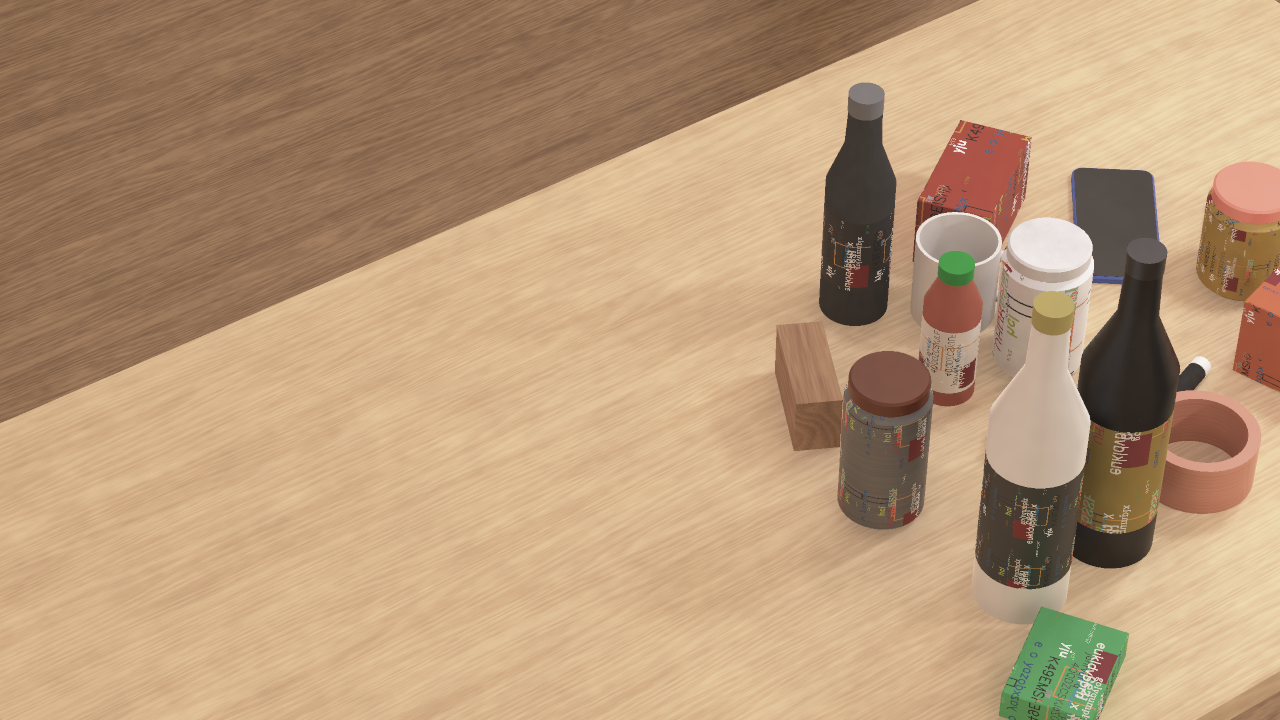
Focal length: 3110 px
How much distance separates the camera from point [1142, 304]? Reply in plain English. The camera is 7.6 feet from point [1142, 304].
What's the camera's distance to the jar at pixel [885, 440]? Reply in plain English. Roughly 8.0 feet from the viewpoint.
Looking from the camera, how much further away is the phone at pixel [1113, 215] than the bottle at pixel [1127, 417]? Reply in plain English. Roughly 1.4 feet farther from the camera.
Tell me how far into the scene the block at pixel [808, 386] sits, measured from the camera. Reply in plain English. 8.4 feet, roughly.
What's the camera depth reading for point [683, 376]? Reply in plain English. 8.7 feet from the camera.
How far away from the viewer does point [892, 519] sit? Reply in plain English. I'd say 8.2 feet.
